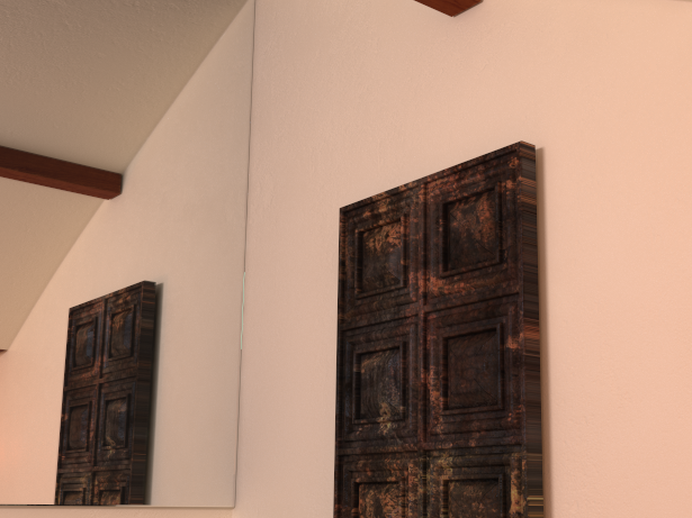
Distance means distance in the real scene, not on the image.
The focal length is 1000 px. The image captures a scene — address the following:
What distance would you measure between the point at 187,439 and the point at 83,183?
77 centimetres

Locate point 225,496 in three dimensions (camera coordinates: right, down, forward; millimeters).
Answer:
(-350, 689, 2875)

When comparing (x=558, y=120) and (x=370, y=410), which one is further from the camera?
(x=370, y=410)

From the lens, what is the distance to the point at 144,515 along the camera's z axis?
8.95ft

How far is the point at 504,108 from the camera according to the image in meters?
2.31

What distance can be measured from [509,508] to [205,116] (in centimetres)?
168

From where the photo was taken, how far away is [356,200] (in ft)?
8.85

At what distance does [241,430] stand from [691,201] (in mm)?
1579

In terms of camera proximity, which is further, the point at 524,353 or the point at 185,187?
the point at 185,187

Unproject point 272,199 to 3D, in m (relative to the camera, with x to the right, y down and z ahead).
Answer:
(-0.22, -0.18, 3.04)

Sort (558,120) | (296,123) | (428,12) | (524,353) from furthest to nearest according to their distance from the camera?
1. (296,123)
2. (428,12)
3. (558,120)
4. (524,353)

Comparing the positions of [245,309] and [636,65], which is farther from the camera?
[245,309]

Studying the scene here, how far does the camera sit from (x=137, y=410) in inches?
109

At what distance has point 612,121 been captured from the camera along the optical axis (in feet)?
6.68

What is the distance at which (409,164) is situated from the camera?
8.35ft

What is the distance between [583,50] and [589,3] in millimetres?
104

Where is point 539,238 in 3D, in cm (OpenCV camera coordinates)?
(41, -4, 213)

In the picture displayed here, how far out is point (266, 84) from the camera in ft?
10.6

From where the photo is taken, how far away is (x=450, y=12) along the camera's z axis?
8.23ft

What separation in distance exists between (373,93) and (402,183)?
32 centimetres

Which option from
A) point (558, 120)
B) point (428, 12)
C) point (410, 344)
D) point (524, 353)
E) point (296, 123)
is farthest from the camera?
point (296, 123)

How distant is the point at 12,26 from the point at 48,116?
26cm

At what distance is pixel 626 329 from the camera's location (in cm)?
189
